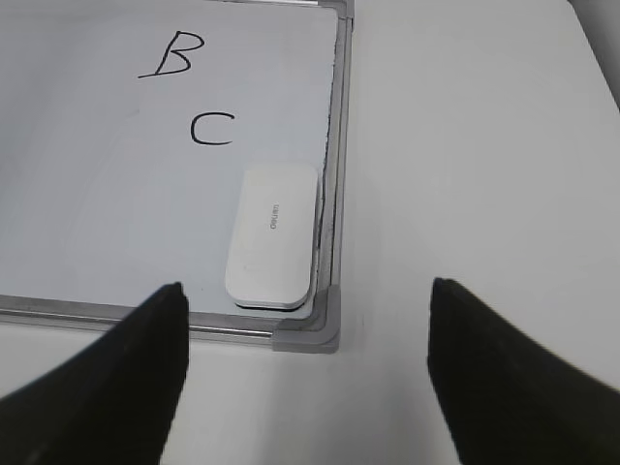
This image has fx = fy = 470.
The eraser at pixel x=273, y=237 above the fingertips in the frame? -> yes
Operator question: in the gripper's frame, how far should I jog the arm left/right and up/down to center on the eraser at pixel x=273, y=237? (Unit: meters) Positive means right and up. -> -0.022, -0.092
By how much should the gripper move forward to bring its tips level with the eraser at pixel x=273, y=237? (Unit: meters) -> 0.222
